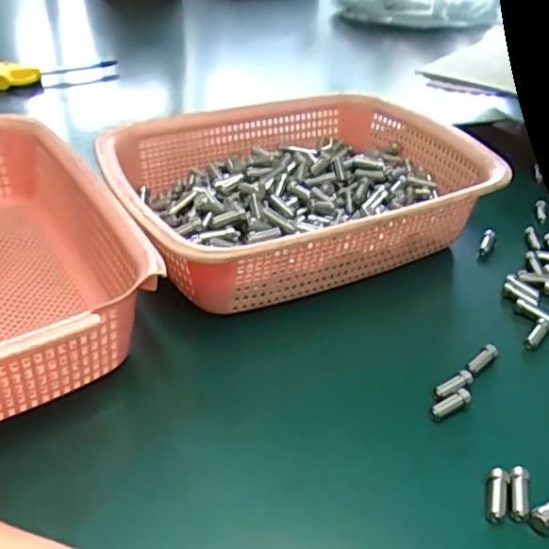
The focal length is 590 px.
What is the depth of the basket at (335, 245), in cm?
47.7
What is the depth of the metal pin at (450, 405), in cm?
34.9
